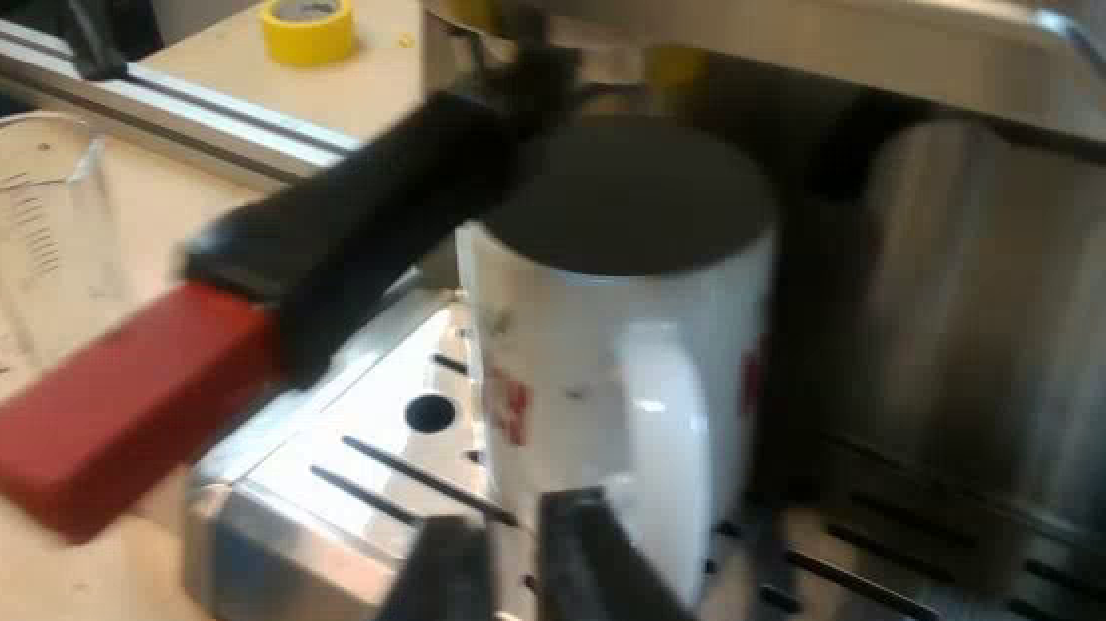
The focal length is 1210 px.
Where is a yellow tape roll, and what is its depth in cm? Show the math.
Location: (308, 24)
Edge pixels: (261, 29), (358, 29)
Span in the image = 358 - 261 = 97 px
Real span ≈ 5.8 cm
Distance = focal length · real span / span in the image = 1210 · 5.8 / 97 = 72.4 cm
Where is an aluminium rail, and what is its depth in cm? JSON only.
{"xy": [134, 94], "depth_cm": 65.0}
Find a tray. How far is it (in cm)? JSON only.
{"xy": [362, 510], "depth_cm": 35.7}
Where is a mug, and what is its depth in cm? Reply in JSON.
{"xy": [620, 322], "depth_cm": 28.7}
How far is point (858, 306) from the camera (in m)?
0.344
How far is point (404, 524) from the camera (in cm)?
35.2
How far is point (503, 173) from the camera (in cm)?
25.7
